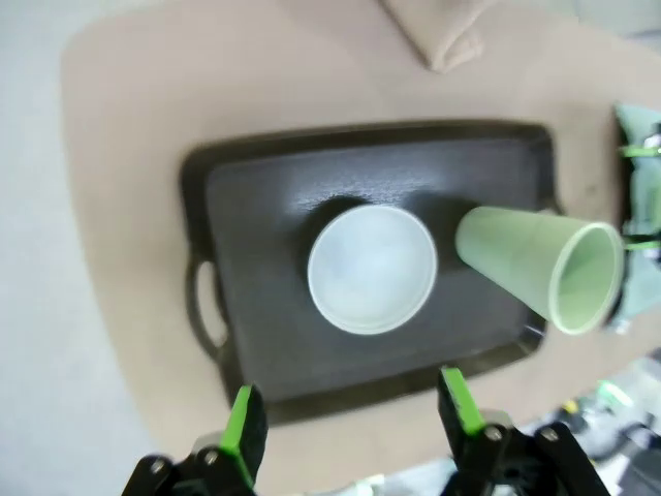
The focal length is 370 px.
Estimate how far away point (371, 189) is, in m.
0.363
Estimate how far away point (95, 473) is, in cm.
34.9
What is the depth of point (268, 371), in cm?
37.8
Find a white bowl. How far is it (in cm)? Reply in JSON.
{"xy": [372, 269], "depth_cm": 36.6}
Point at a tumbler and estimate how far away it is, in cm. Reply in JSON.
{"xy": [537, 269], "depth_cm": 25.8}
